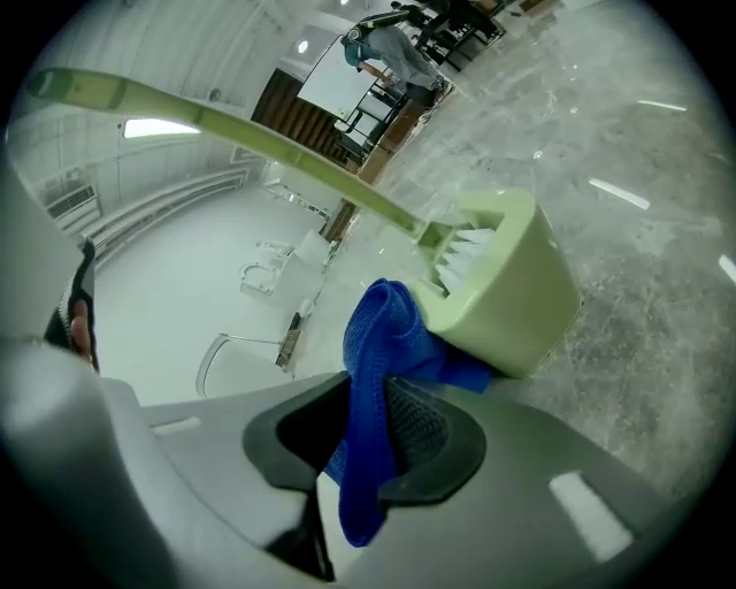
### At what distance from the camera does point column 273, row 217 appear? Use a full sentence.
Point column 273, row 217 lies at roughly 3.07 meters from the camera.

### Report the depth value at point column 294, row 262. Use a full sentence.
From the look of it, point column 294, row 262 is 1.44 meters from the camera.

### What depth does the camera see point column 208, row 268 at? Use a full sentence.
Point column 208, row 268 appears at a camera distance of 1.67 meters.

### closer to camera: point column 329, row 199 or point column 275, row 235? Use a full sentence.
Point column 329, row 199 and point column 275, row 235 differ in depth, and the closer of them is point column 275, row 235.

